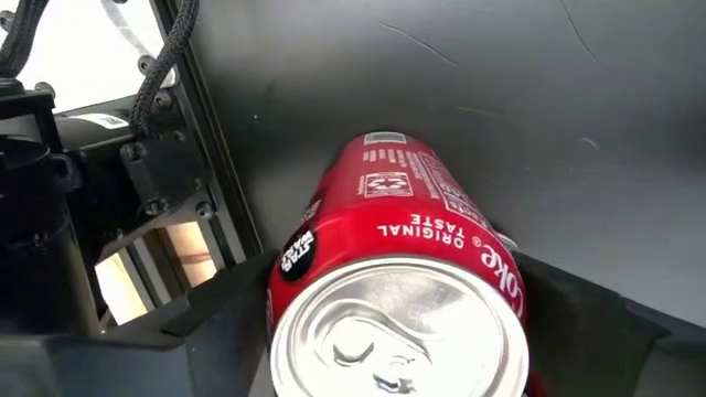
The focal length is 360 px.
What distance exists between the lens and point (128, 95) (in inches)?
7.02

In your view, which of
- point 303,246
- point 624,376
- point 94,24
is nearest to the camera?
point 624,376

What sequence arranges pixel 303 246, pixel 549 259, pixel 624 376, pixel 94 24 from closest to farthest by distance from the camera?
pixel 624 376, pixel 303 246, pixel 94 24, pixel 549 259

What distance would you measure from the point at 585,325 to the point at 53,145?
16.7 centimetres

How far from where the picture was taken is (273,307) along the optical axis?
8.1 cm

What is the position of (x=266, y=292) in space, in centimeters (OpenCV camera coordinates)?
(-2.3, 2.3, 9.1)

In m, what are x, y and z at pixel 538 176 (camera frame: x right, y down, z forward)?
(0.095, -0.013, 0.185)

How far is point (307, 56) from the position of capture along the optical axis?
0.580ft

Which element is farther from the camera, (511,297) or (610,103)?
(610,103)

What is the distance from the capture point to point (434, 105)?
0.18m

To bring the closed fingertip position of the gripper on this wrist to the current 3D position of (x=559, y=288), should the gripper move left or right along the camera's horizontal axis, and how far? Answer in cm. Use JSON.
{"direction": "right", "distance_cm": 3.4}

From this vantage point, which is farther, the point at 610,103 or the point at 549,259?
the point at 549,259

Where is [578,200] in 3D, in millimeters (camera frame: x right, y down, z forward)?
(117, -1, 187)

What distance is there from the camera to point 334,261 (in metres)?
0.07

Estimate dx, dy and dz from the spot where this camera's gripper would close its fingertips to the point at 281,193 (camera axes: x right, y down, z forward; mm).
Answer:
(-53, -24, 97)

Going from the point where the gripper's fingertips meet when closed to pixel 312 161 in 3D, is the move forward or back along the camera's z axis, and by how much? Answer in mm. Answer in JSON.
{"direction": "forward", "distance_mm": 87}

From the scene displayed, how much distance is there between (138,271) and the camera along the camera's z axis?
0.695 feet

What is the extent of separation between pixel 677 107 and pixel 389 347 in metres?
0.18

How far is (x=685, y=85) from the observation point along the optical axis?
162 mm

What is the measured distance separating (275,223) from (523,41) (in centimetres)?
16.1

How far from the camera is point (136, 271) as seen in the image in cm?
21.1

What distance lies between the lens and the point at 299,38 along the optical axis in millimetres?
174

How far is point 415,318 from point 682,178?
184 mm

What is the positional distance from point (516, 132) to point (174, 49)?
0.549ft

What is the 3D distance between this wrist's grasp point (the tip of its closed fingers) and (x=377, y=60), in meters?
0.11

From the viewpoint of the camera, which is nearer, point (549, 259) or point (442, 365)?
point (442, 365)

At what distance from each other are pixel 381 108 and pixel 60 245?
0.460ft
